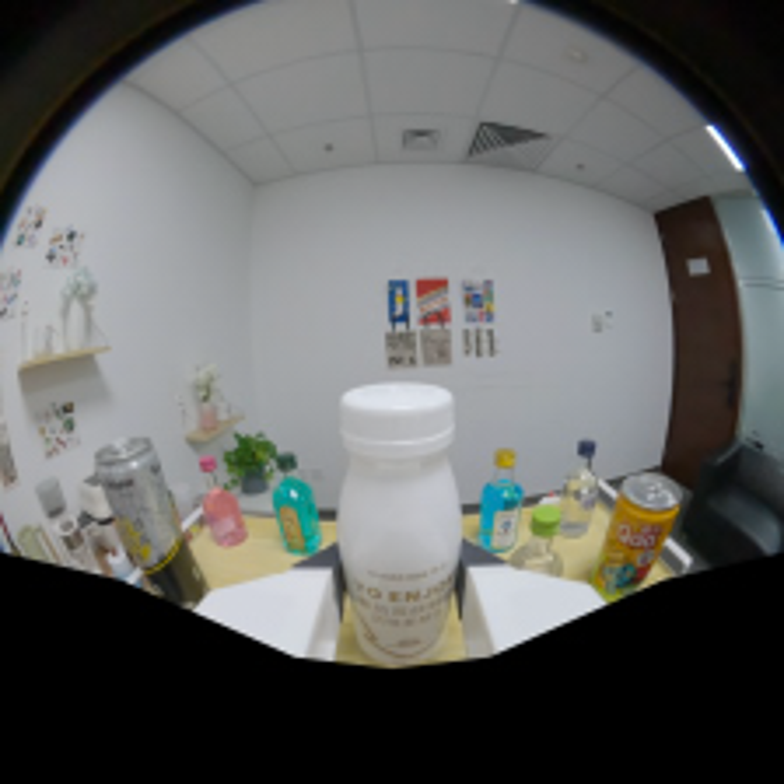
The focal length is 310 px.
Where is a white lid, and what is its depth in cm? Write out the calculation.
Position in the image: (379, 421)
Edge pixels: (341, 420), (453, 420)
Size in pixels = 453 - 341 = 112 px
True size ≈ 3.1 cm
Depth = focal length * true size / size in pixels = 310 * 3.1 / 112 = 8.6 cm
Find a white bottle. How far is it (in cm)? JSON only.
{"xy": [397, 516], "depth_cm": 8.5}
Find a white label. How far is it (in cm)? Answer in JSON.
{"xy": [505, 523], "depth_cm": 23.8}
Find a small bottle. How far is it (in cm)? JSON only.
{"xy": [502, 498], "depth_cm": 24.0}
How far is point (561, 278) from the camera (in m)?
1.82
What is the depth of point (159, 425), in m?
1.01
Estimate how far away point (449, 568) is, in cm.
9.4
